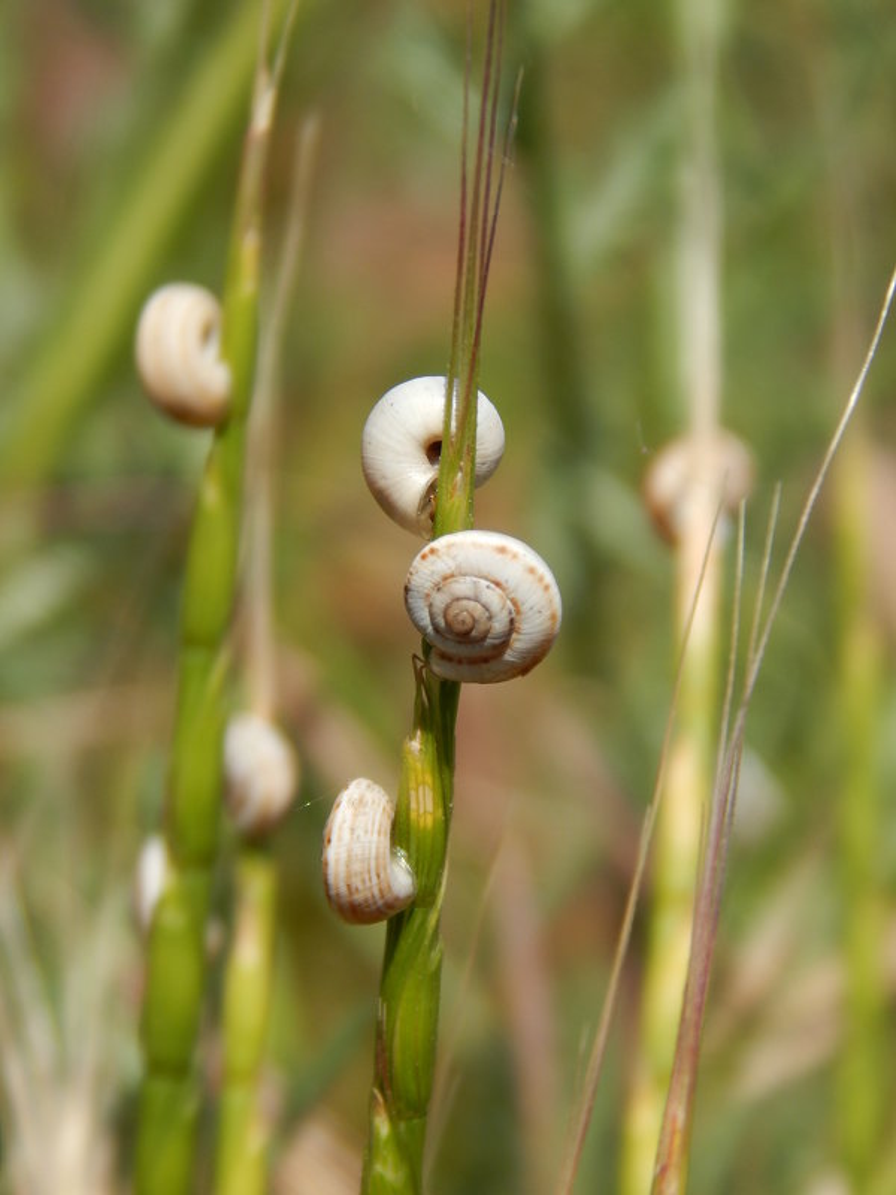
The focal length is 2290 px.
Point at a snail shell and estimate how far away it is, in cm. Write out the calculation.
Location: (483, 605)
Edges: (426, 545), (538, 662)
Size in the image = sqrt((538 - 426)**2 + (662 - 545)**2) = 162 px
Physical size ~ 1.2 cm
Distance = focal length * physical size / size in the image = 2290 * 1.2 / 162 = 17.0 cm
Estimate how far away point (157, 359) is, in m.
0.207
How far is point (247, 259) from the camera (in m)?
0.205
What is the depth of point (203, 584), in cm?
20.3
